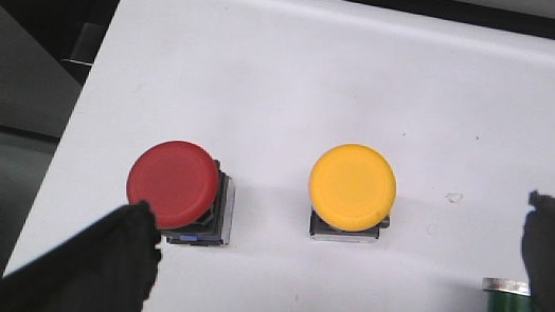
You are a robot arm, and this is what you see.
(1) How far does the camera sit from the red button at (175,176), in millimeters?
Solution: roughly 223 mm
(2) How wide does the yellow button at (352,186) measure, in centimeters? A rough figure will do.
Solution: roughly 4 cm
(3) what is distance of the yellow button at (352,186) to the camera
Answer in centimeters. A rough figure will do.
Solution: roughly 22 cm
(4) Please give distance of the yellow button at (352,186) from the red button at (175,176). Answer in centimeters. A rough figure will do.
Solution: roughly 8 cm
